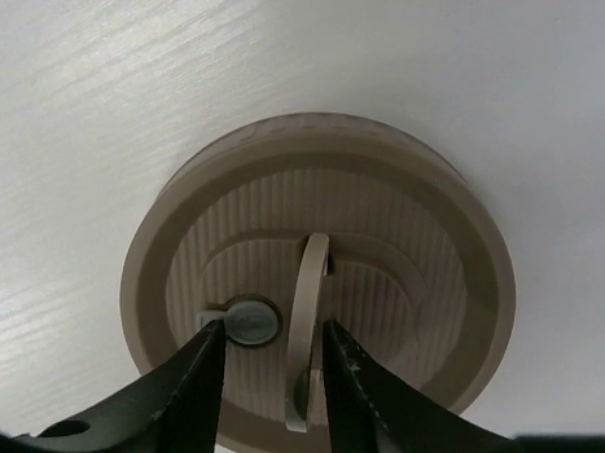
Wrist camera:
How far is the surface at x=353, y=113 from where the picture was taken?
142 millimetres

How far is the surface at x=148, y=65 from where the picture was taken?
137 millimetres

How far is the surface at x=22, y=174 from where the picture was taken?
148 millimetres

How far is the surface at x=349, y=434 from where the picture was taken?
94 millimetres

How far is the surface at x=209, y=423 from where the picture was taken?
110 millimetres

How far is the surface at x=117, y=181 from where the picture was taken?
149 millimetres

